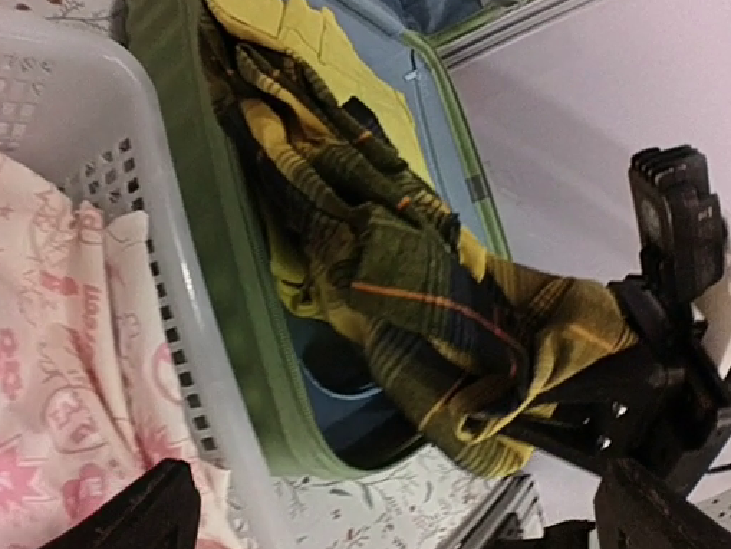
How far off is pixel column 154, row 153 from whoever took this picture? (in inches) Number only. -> 8.3
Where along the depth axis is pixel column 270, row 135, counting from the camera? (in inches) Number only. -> 7.7
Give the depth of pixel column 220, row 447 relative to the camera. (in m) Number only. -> 0.200
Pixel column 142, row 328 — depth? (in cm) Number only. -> 19.3
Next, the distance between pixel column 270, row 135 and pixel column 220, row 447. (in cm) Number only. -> 13.5
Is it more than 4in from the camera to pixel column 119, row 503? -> No.
